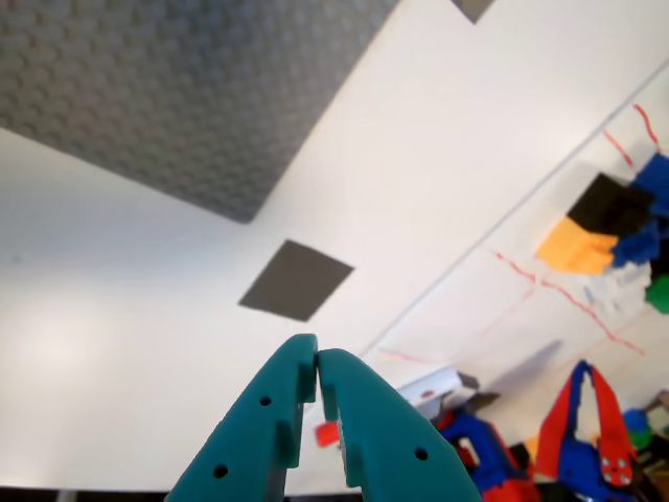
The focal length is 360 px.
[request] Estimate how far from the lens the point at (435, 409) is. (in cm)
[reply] About 33.6 centimeters
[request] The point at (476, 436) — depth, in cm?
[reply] About 33.0 centimeters
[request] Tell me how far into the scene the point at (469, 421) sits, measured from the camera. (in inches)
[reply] About 13.4 inches
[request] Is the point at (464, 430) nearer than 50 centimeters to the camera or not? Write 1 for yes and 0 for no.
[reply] 1
